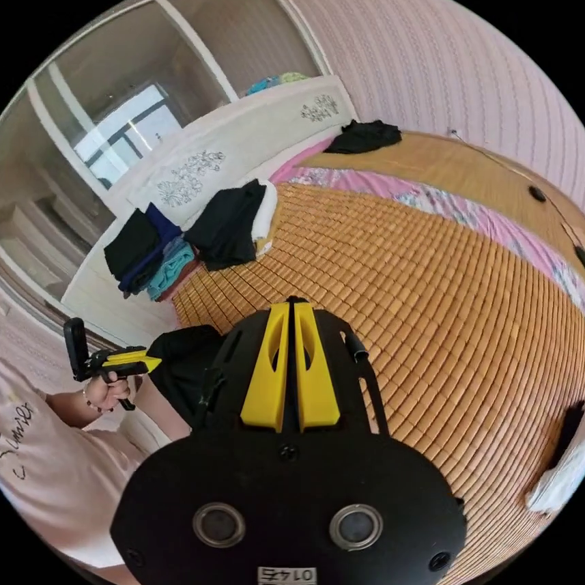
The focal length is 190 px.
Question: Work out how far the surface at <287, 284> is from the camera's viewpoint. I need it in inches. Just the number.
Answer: 21.1

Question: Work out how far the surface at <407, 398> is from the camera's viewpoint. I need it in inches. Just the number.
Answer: 11.1

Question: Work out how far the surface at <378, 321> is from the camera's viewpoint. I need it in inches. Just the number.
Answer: 15.3

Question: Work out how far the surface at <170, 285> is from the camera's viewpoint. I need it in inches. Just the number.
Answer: 26.4

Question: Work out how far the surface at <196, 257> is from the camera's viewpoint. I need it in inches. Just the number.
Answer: 27.7

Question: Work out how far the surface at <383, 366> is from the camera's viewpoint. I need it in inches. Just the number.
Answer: 13.2

